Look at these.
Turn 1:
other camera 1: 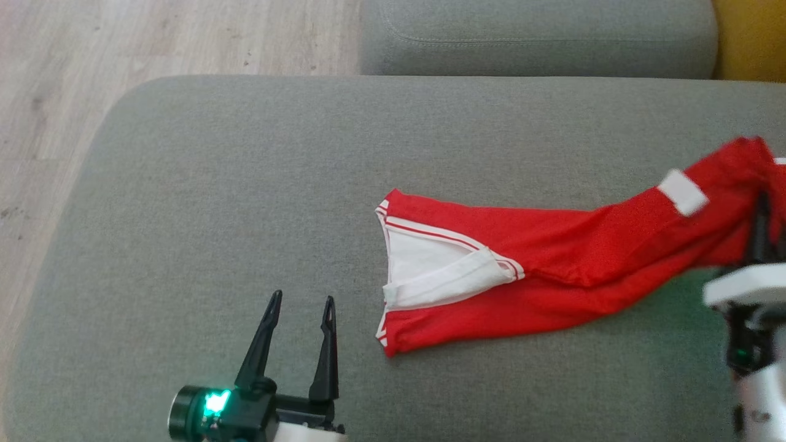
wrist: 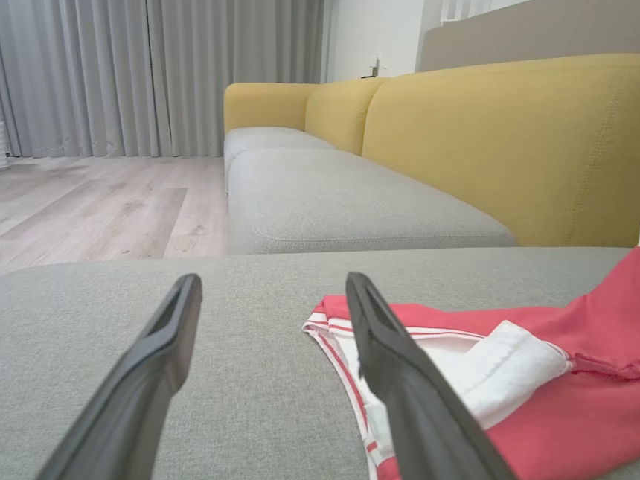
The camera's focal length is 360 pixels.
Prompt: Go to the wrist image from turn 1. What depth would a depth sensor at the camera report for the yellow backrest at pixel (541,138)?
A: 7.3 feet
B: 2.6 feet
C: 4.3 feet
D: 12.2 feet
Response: B

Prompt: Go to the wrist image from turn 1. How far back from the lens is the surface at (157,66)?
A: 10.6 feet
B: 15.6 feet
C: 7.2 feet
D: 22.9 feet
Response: A

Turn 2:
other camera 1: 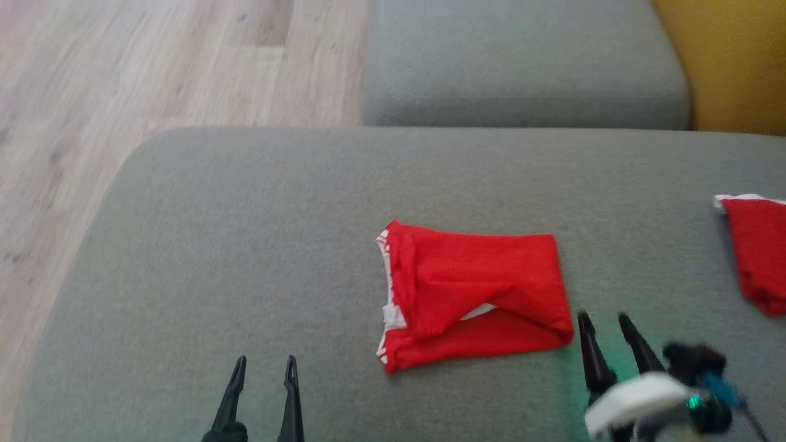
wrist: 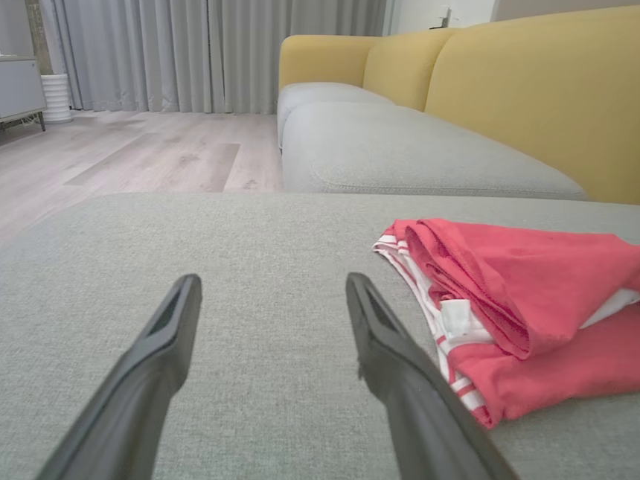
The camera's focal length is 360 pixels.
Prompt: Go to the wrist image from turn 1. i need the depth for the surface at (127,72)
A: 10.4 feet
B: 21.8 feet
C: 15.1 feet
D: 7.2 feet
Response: A

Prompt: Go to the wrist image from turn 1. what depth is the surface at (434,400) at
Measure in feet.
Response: 0.2 feet

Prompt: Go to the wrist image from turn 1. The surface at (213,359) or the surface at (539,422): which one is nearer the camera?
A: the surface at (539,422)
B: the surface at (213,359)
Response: A

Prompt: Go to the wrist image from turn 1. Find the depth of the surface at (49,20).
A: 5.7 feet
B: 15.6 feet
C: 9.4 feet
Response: C

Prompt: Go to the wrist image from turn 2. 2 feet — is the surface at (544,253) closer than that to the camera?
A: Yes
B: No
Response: A

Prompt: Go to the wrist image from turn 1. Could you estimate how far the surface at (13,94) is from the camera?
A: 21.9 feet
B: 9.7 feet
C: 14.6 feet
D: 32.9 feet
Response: B

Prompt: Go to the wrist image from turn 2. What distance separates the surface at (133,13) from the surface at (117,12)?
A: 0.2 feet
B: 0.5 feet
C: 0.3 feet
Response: B

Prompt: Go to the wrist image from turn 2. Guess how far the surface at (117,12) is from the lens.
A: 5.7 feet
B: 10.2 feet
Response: B

